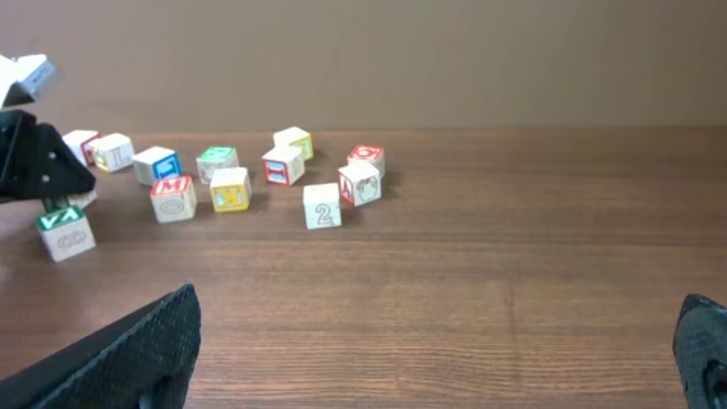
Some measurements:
The TCP must translate sideways to align with the yellow-faced cube at <231, 190>, by 19.3 cm left.
Between the green-faced cube at <63, 224> and the pale soccer-ball cube at <323, 207>, the end-of-arm tool is nearest to the pale soccer-ball cube.
The remaining forward travel before the fingers are even with the yellow-faced cube at <231, 190> is 32.1 cm.
